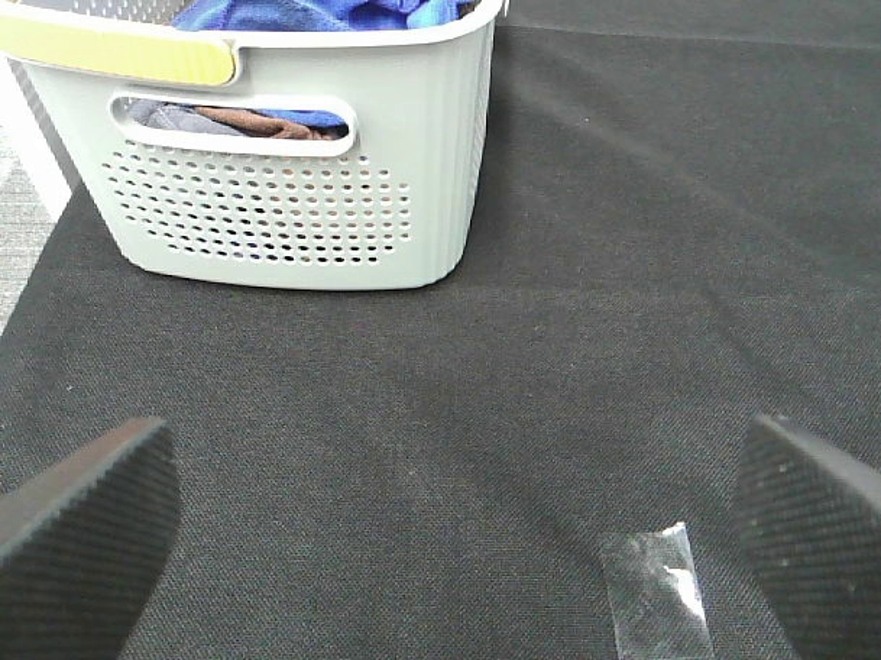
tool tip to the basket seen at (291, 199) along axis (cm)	28
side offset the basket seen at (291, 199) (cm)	left by 9
